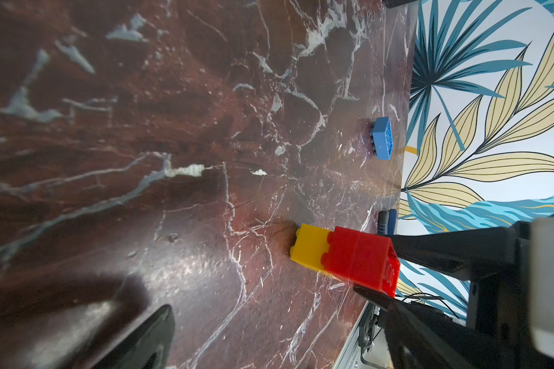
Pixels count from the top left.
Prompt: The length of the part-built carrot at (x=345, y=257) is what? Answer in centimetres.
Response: It's about 8.0 centimetres long.

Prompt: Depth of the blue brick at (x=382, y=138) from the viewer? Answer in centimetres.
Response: Roughly 34.5 centimetres.

